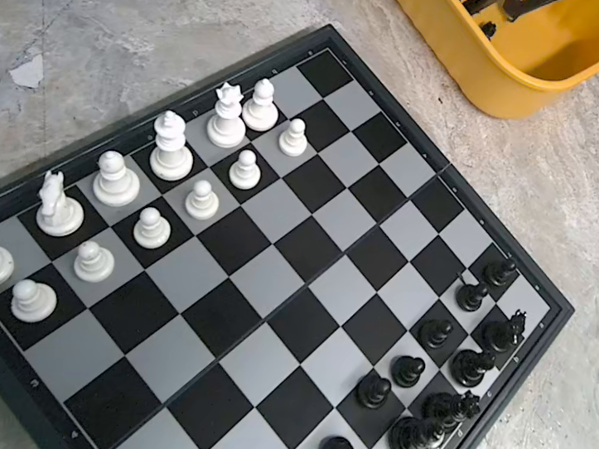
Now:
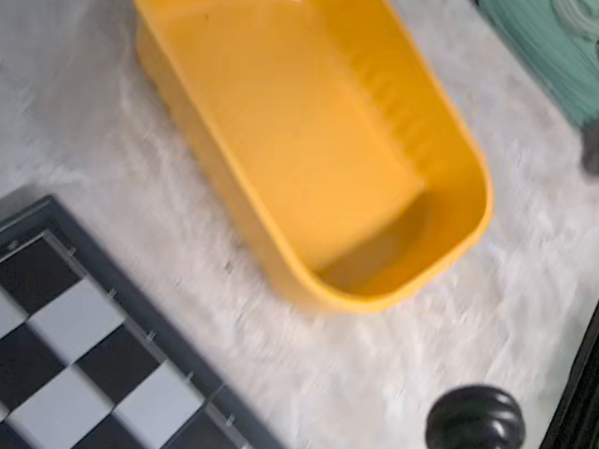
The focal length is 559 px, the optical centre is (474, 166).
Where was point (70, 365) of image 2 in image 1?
[351, 131]
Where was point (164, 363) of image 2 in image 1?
[407, 143]
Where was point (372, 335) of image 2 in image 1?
[549, 166]
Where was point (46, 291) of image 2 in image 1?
[332, 84]
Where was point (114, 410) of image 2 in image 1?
[380, 165]
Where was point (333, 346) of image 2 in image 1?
[519, 167]
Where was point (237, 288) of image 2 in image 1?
[447, 115]
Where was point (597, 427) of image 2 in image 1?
out of view
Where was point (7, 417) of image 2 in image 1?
[318, 153]
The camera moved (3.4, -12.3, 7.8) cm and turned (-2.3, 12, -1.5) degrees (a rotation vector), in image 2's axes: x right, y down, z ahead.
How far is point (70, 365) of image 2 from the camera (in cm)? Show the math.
Match in image 1: (351, 131)
Lens distortion: small, but non-square pixels can throw off triangulation
Estimated depth: about 25.6 cm
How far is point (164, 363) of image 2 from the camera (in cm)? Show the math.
Match in image 1: (407, 143)
Lens distortion: small, but non-square pixels can throw off triangulation
Estimated depth: about 27.8 cm
